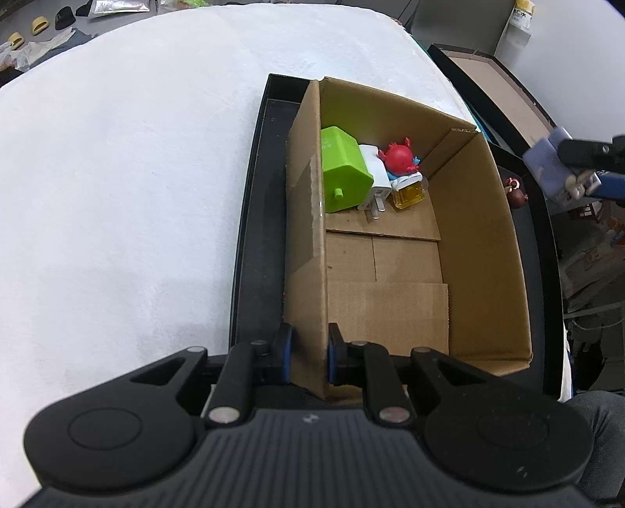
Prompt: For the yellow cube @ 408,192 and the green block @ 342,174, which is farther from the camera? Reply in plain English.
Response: The yellow cube, I'd say.

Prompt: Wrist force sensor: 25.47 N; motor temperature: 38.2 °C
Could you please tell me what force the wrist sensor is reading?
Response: The wrist force sensor is reading 25.47 N.

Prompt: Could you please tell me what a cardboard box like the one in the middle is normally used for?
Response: It is normally used for storing, packing or shipping things.

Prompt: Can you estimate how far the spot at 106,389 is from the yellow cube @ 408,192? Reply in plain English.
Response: The distance is about 259 millimeters.

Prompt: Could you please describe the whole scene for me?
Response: A black gripper reaches over a table with a white cover, where an open container sits on a dark tray. A few small colourful items are gathered at the container's far end. Around the table there are other items on the floor, and part of another mechanical arm shows on the right.

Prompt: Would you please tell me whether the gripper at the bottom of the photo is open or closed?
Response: The gripper looks closed or nearly closed, with its fingers on either side of a thin cardboard wall.

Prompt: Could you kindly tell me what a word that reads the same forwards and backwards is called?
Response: It is called a palindrome.

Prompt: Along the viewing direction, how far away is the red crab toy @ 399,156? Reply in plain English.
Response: 231 millimeters.

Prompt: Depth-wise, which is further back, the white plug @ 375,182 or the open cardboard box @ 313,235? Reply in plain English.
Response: The white plug lies farther out.

